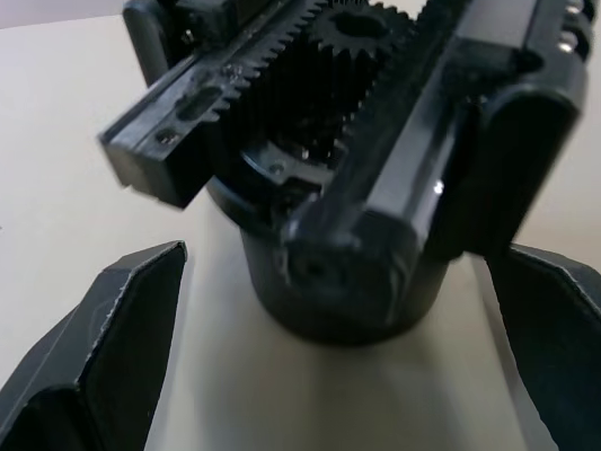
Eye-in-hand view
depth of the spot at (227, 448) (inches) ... 3.2
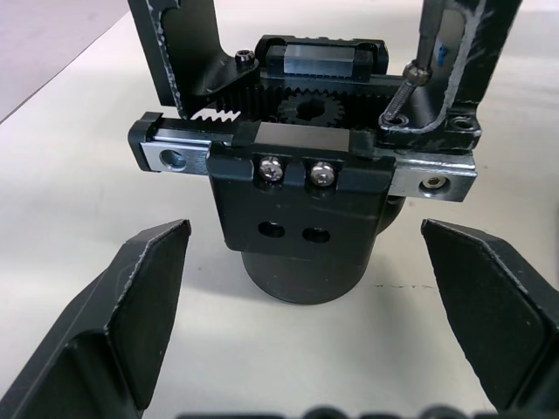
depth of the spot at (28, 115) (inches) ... 7.6
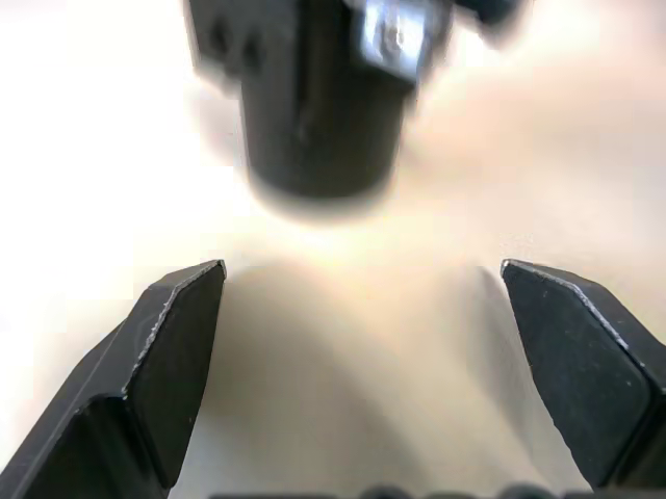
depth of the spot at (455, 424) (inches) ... 3.4
